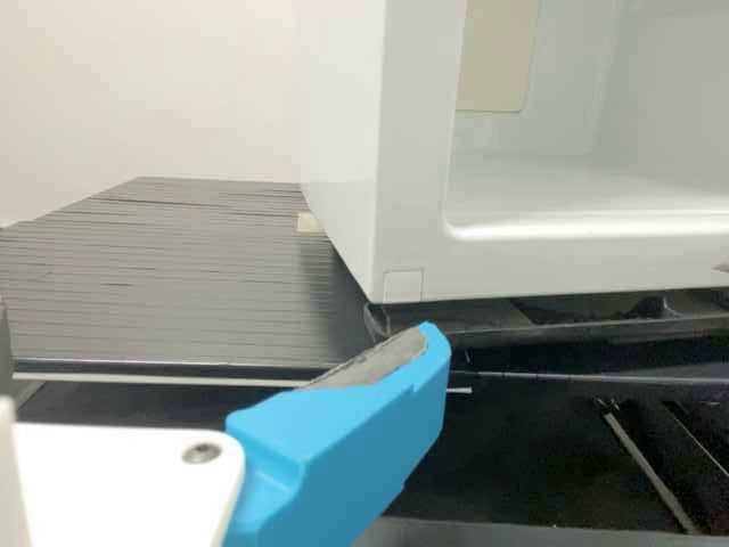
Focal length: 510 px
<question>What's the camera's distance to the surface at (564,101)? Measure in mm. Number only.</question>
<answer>497</answer>
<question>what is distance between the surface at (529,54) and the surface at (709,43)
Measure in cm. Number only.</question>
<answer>13.9</answer>
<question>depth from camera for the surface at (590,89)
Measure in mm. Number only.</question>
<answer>496</answer>
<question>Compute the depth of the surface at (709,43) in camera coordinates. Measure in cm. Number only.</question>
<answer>39.0</answer>
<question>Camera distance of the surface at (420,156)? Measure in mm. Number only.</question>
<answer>227</answer>
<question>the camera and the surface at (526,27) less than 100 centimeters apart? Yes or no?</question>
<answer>yes</answer>
